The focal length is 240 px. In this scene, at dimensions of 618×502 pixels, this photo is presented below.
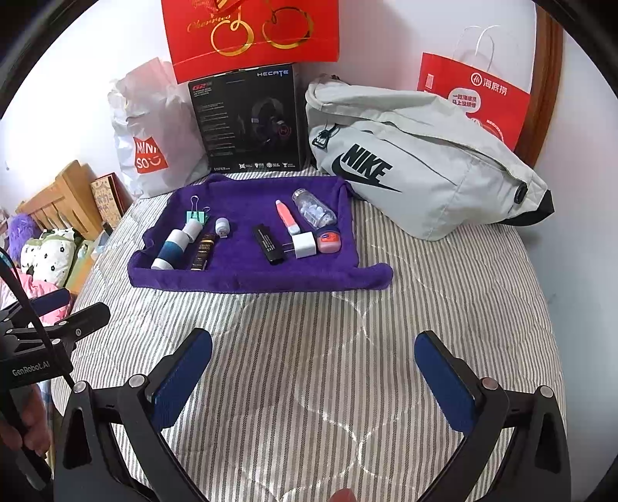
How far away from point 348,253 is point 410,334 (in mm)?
126

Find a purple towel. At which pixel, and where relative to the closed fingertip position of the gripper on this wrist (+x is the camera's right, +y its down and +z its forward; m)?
(247,280), offset (-0.081, -0.015, 0.150)

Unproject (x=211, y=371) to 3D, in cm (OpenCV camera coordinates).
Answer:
(-11.9, 12.6, 23.7)

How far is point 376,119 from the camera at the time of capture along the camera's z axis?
32.4cm

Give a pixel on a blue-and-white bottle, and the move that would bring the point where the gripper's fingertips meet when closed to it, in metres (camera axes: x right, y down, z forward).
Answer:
[171,249], offset (-0.214, -0.057, 0.180)

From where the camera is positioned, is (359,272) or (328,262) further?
(328,262)

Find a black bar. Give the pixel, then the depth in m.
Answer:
(267, 244), 0.331 m

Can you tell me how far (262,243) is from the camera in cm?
33.4

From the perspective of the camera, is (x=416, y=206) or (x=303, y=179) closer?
(x=416, y=206)

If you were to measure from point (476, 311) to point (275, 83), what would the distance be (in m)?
0.478

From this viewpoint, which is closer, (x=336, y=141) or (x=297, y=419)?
(x=297, y=419)

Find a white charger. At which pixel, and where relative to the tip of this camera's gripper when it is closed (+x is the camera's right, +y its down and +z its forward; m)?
[304,244], offset (-0.014, -0.061, 0.183)

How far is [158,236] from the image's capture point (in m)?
0.340

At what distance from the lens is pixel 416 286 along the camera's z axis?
0.299 meters

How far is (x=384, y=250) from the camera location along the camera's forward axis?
339 mm

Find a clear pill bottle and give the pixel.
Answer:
[313, 209]

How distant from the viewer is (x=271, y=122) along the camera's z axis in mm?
386

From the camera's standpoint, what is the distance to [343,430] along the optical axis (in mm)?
198

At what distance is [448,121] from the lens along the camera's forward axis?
0.804 ft

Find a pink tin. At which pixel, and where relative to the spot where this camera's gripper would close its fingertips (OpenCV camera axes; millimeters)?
(328, 241), offset (19, -65, 192)

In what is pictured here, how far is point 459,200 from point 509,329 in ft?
0.655

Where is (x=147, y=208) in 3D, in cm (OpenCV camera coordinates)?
(-38.3, -12.6, 43.9)

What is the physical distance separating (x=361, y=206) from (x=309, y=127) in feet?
0.622
